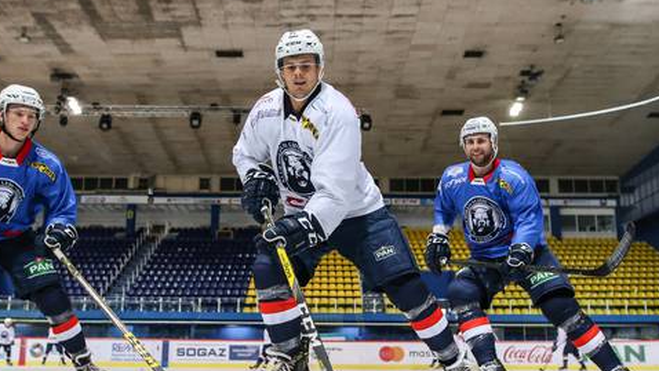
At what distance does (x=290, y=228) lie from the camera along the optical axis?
2.85 metres

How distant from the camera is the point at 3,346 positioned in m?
13.3

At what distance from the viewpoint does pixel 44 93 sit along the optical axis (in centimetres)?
1734

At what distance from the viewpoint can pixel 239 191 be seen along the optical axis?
26093 mm

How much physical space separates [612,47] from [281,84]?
13.8 m

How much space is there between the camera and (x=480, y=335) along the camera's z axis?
4404mm

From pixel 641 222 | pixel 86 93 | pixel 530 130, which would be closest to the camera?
pixel 86 93

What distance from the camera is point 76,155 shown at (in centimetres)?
2275

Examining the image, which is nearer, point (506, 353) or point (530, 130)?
point (506, 353)

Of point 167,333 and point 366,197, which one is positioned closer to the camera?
point 366,197

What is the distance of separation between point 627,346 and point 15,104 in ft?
44.1

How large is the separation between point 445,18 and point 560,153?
1119cm

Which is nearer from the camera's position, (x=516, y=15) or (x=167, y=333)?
(x=516, y=15)

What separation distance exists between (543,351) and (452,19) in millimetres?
7383

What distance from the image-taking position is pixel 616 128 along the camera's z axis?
20.7m

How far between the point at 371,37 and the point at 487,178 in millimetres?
10049

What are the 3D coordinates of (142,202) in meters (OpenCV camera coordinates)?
(-7.36, 0.65, 25.22)

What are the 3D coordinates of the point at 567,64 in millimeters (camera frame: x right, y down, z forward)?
(5763, -2938, 15937)

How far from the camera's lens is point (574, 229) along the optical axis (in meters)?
26.4

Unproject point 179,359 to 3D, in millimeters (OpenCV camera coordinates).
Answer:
(-3417, 3967, 14537)

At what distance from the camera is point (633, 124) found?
67.1ft

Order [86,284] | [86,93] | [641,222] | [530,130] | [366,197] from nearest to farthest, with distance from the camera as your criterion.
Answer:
[366,197]
[86,284]
[86,93]
[530,130]
[641,222]

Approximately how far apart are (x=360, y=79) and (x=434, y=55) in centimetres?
204
